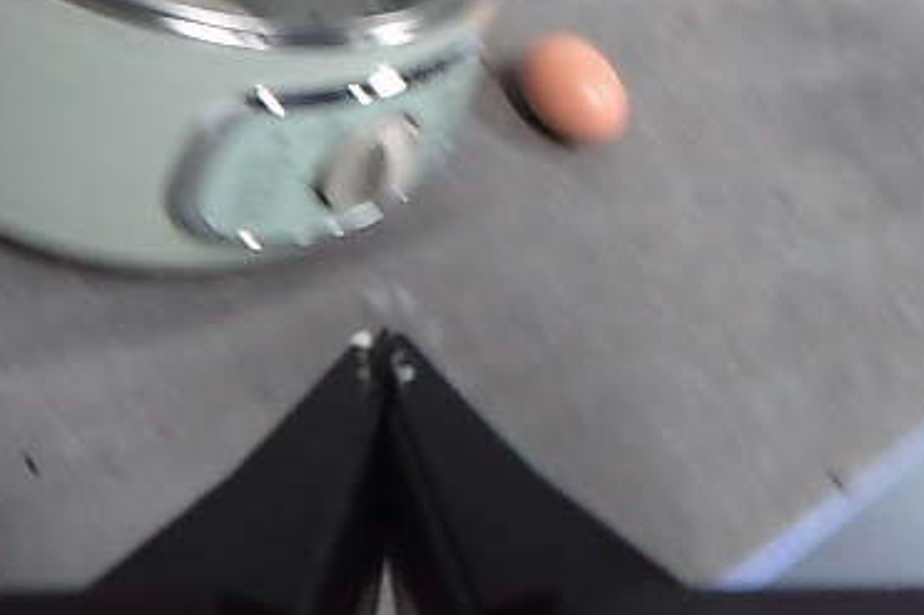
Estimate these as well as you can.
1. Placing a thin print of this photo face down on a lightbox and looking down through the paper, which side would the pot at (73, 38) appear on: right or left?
right
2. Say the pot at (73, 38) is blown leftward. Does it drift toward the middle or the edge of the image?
the edge
